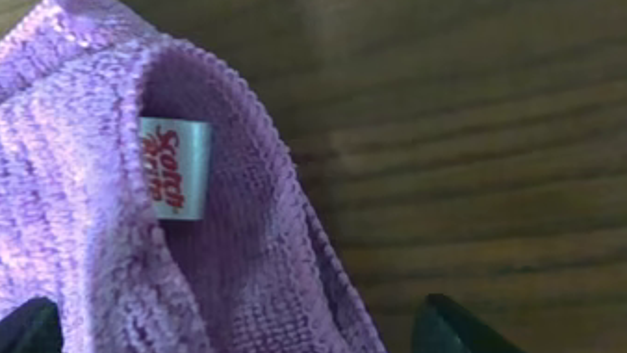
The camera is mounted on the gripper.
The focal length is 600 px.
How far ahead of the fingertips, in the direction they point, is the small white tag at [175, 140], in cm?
Approx. 2.6 cm.
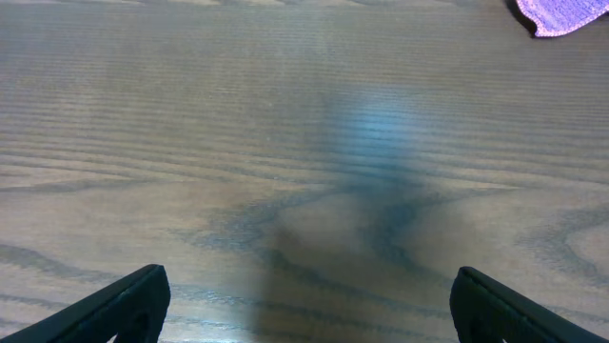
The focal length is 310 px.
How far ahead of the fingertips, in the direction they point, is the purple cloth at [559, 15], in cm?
Approx. 22.8 cm.
